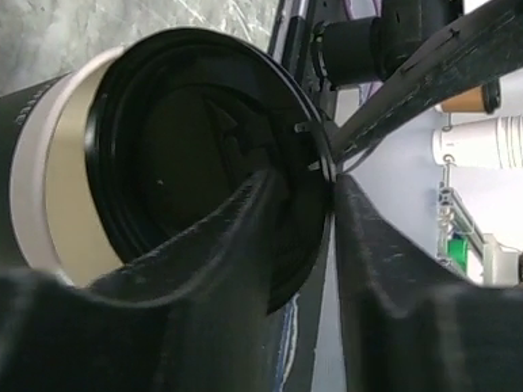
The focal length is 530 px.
Along the approach direction, how far must the gripper still advance to reach the black lid seen at column 195, row 110?
[A] 1.4 inches
[B] 0.9 inches
B
